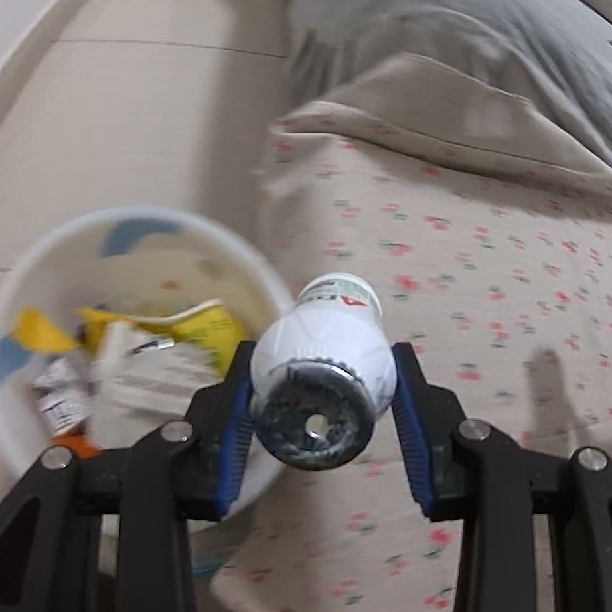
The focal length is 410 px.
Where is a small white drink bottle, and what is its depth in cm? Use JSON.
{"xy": [320, 360], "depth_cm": 9.6}
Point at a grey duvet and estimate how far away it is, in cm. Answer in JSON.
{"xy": [473, 22], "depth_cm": 24.3}
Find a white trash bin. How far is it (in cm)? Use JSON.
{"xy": [28, 287], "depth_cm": 19.3}
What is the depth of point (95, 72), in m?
0.683
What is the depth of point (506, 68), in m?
0.257
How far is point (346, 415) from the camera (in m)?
0.093
